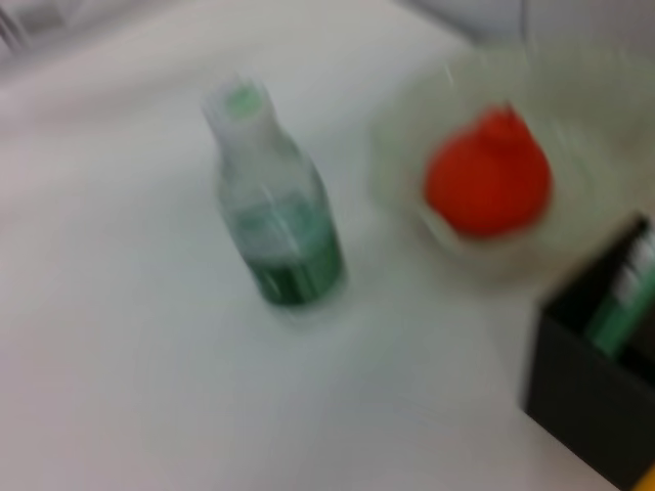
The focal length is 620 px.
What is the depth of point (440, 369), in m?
0.362
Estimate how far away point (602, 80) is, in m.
0.464
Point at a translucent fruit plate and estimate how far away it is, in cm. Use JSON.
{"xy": [399, 143], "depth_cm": 47.5}
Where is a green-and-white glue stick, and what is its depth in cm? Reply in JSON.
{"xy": [624, 301], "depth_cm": 24.8}
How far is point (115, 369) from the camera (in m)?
0.400
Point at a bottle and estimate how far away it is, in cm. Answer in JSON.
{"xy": [274, 219], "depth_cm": 32.9}
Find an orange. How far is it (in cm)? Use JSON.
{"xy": [486, 184], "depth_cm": 39.3}
